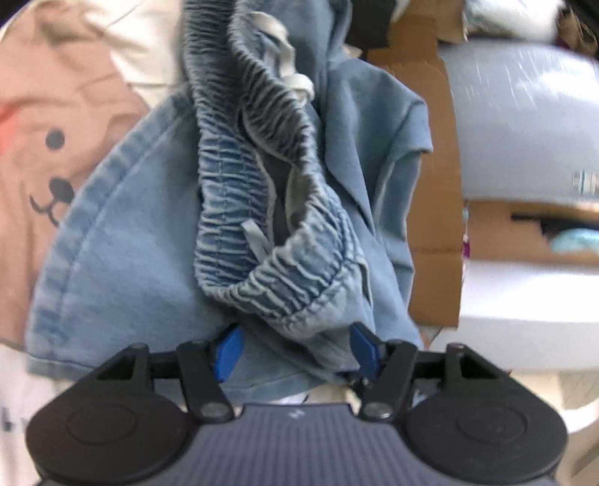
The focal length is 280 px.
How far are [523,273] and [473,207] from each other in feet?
1.031

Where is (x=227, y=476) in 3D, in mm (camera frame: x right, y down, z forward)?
(-13, 41, 39)

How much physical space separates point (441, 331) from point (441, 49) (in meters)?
0.798

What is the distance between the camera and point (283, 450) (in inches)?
1.84

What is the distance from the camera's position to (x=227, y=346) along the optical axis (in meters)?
0.105

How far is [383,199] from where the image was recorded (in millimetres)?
331

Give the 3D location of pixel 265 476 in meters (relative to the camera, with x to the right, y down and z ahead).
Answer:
(-0.006, 0.041, 0.040)

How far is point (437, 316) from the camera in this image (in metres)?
0.712

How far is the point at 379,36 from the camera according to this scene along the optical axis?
0.315 m

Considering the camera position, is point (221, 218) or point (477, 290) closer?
point (221, 218)

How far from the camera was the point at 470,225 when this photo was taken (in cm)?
85.1

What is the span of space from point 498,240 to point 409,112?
2.712ft

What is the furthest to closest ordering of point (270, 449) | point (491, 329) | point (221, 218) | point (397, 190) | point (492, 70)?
point (491, 329), point (492, 70), point (397, 190), point (221, 218), point (270, 449)

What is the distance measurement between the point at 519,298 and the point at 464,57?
0.734 meters

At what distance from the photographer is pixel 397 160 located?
289 mm

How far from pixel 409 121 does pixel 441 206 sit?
42.8 cm

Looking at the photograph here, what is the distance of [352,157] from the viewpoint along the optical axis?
27.6 centimetres

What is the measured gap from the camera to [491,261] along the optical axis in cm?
85.7

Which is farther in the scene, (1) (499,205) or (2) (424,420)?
(1) (499,205)

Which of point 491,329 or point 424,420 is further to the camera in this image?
point 491,329

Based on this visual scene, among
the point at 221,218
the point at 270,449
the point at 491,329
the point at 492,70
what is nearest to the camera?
the point at 270,449

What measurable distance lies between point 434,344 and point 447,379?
2.766 feet

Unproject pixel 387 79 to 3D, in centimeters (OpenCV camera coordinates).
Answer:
(10.6, -20.6, 25.9)
